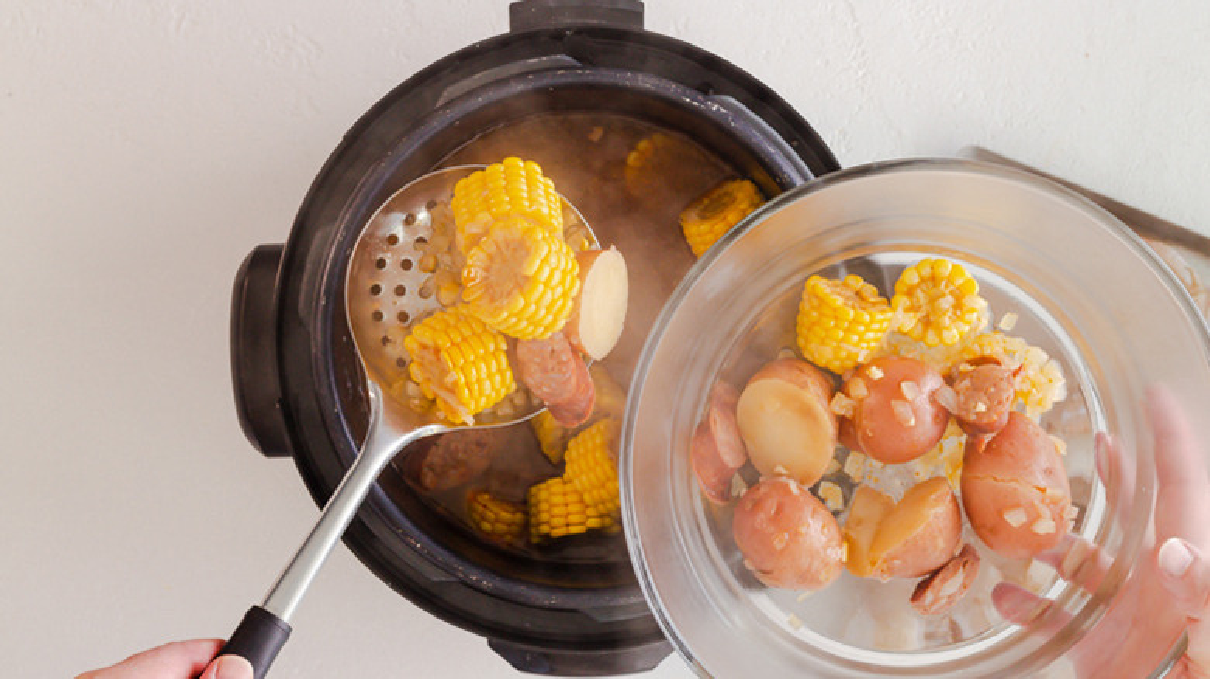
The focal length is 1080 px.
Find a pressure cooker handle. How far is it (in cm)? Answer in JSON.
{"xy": [258, 352], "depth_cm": 52.0}
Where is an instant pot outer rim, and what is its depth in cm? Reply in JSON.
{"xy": [363, 161], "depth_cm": 50.9}
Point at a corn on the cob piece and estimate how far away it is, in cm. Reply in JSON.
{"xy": [522, 279], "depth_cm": 45.5}
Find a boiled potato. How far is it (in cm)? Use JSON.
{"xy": [1016, 490], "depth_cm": 45.0}
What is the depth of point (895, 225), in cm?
47.8
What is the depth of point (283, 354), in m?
0.513
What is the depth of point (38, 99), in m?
0.593
